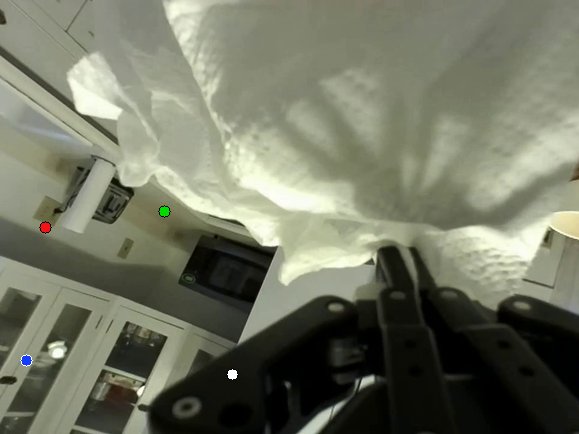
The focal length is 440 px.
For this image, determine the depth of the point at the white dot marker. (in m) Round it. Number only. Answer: 0.1
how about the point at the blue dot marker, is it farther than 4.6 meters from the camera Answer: Nope
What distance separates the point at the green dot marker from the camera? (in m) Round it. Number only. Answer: 2.9
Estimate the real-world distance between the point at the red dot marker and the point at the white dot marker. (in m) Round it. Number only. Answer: 2.4
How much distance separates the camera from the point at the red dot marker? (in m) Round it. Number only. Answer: 2.2
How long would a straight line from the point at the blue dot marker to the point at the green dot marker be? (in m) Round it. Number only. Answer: 1.1
